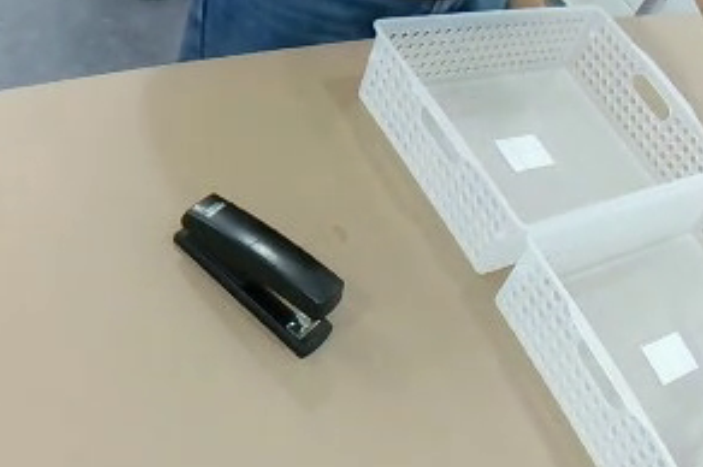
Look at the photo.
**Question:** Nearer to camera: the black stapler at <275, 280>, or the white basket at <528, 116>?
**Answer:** the black stapler

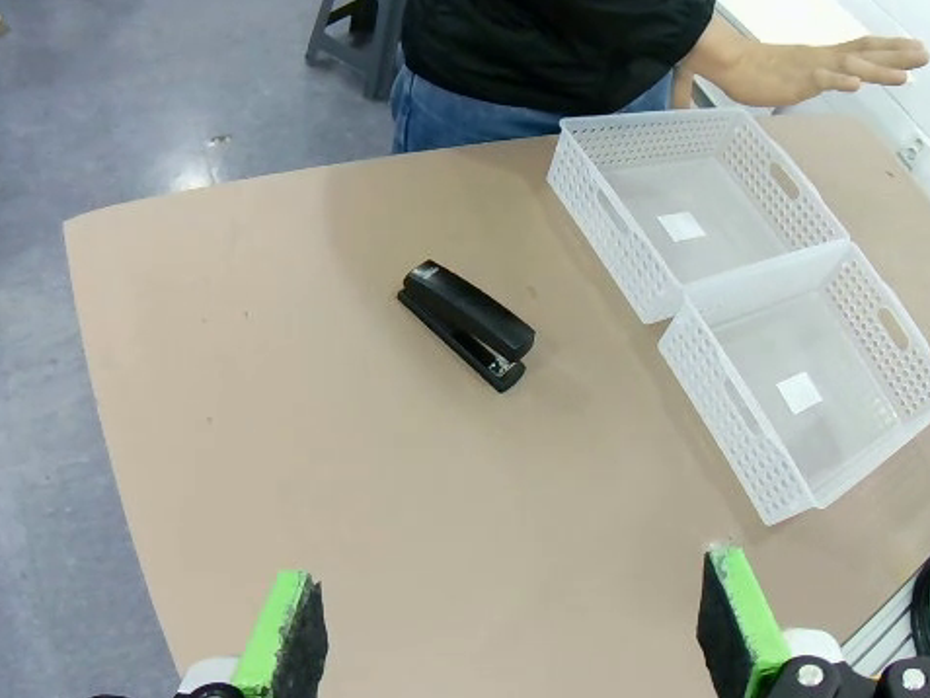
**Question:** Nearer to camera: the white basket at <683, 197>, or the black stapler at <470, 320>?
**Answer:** the black stapler

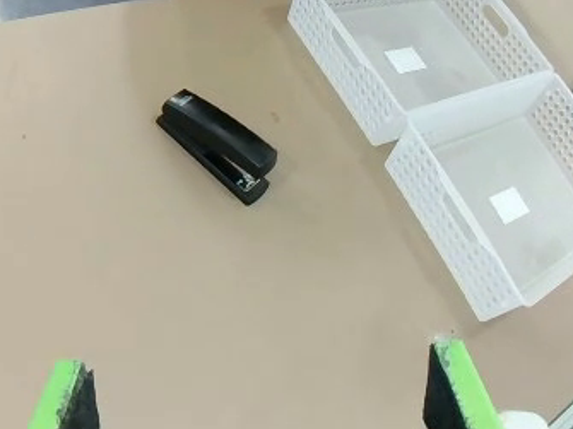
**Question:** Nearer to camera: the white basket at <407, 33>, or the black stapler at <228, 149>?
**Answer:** the black stapler

